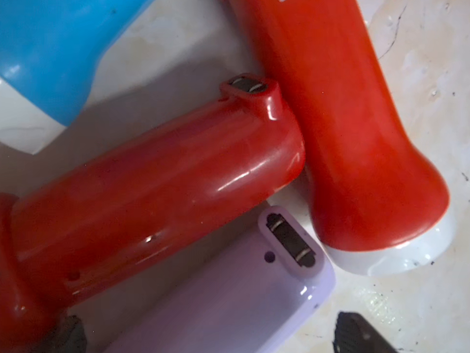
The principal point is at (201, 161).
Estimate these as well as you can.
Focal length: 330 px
(1) Please state where the red flashlight is relative to the camera as three numbers (x, y, z) in inches, using axes x forward, y left, z up.
Solution: 3.3, 1.9, -1.0
